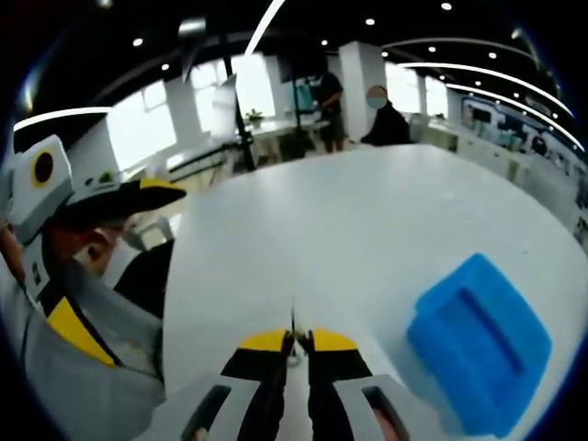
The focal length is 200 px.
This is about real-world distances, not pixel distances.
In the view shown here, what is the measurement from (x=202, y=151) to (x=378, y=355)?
68.9 cm

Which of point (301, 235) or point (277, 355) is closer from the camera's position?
point (277, 355)

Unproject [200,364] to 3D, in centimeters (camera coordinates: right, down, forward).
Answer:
(-10.0, 13.7, 15.0)

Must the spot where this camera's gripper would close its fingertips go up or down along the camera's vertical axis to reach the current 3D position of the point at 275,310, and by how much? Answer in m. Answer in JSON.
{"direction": "down", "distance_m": 0.024}

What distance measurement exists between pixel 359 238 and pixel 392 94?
15.493 feet

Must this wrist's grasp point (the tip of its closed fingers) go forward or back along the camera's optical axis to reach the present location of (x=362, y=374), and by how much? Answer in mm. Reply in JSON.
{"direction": "back", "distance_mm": 70}

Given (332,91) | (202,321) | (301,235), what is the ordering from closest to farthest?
1. (202,321)
2. (301,235)
3. (332,91)

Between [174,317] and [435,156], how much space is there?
0.929 meters

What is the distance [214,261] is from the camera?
281mm

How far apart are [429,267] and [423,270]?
0.012 metres

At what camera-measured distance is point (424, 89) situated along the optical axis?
3.039 metres

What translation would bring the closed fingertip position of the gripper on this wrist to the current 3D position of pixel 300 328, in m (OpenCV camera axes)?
(0.000, 0.035, 0.056)

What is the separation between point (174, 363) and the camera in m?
0.147

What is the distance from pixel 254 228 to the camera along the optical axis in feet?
1.112

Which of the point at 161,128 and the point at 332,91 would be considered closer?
the point at 332,91

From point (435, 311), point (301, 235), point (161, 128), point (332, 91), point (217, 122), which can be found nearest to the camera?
point (435, 311)

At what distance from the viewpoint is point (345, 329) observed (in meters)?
0.173

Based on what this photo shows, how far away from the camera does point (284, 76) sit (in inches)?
51.90

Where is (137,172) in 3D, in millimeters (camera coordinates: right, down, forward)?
(-2820, -1074, 2462)

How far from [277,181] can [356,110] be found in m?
3.518

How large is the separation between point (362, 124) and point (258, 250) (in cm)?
372.8

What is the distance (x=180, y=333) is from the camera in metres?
0.181

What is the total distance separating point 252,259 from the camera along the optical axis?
0.273 metres

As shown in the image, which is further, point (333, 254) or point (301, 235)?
point (301, 235)

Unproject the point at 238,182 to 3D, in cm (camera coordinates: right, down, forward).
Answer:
(-17.6, -15.2, 55.6)

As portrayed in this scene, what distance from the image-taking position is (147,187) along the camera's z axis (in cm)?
13.0

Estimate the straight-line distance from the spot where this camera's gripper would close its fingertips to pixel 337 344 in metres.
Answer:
0.047
